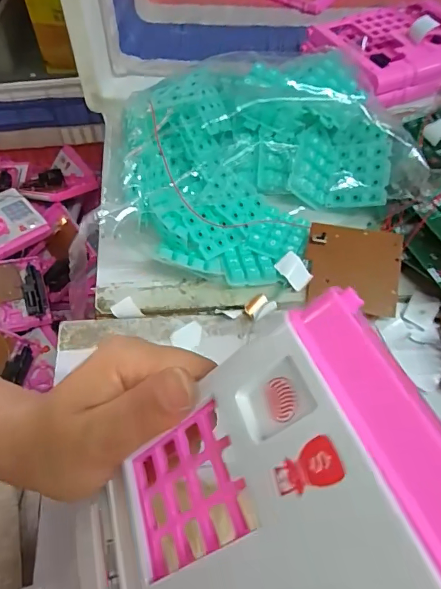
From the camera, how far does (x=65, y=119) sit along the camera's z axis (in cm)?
98.7

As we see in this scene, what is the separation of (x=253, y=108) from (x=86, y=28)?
0.684 feet

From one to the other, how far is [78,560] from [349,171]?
37.7cm

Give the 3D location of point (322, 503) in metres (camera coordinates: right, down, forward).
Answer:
(0.027, 0.058, 0.127)

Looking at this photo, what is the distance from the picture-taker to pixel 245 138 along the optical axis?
396mm

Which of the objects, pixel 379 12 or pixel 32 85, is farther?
pixel 32 85

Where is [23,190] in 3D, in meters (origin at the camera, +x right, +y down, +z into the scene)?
(-0.432, -0.229, 0.873)

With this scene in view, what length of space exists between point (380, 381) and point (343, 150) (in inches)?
12.95

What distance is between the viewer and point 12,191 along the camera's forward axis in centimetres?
84.7

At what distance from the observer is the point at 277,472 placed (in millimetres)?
138

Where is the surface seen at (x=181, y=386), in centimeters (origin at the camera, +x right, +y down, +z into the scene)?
(-1.6, 3.4, 15.9)

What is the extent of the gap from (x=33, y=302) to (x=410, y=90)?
661 millimetres

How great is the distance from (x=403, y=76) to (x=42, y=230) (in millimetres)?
638

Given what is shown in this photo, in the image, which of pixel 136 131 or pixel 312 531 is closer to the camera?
pixel 312 531

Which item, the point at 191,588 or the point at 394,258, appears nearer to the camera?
the point at 191,588

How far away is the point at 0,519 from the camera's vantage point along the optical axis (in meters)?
0.340

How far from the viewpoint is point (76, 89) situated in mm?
933

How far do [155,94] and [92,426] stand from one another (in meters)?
0.309

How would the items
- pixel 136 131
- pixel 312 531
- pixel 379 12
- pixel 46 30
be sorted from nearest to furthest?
pixel 312 531, pixel 136 131, pixel 379 12, pixel 46 30

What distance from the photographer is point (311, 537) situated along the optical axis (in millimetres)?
127

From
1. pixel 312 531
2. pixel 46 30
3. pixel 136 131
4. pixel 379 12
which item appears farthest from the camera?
pixel 46 30

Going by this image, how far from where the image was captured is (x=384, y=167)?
397 mm

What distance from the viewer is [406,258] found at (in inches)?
14.70
